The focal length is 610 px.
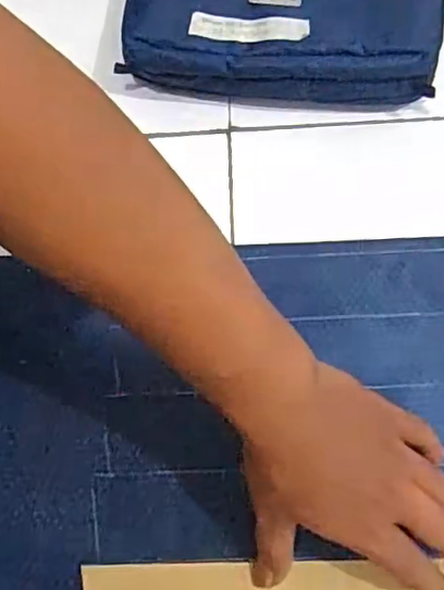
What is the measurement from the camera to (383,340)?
17.60 inches

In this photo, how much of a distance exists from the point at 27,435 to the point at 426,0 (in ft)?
1.453

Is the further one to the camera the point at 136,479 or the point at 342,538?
the point at 136,479

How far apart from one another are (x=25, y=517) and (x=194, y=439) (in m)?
0.112

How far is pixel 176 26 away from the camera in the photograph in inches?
18.53

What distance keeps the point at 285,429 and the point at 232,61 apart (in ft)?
0.966

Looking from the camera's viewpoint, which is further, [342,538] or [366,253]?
[366,253]

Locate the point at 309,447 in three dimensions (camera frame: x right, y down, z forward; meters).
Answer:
(0.044, 0.070, 0.324)

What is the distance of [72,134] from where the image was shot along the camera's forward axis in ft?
0.790

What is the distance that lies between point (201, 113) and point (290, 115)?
77 mm

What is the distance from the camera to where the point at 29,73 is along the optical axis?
0.225 meters

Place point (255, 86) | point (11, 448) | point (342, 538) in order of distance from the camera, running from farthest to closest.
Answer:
point (255, 86) > point (11, 448) > point (342, 538)

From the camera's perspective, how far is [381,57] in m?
0.452

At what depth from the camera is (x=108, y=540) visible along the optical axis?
0.430 meters

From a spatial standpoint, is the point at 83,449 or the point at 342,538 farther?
the point at 83,449

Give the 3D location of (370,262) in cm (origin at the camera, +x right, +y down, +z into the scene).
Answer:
(11.1, -2.7, 45.8)

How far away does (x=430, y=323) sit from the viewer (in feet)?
1.470

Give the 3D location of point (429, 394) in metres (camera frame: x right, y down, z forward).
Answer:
(0.141, 0.063, 0.436)

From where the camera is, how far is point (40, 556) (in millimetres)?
421

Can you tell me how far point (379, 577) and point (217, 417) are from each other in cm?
13.2

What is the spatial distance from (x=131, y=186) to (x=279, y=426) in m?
0.139

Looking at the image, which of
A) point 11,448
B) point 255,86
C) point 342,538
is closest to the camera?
point 342,538

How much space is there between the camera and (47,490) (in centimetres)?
43.4
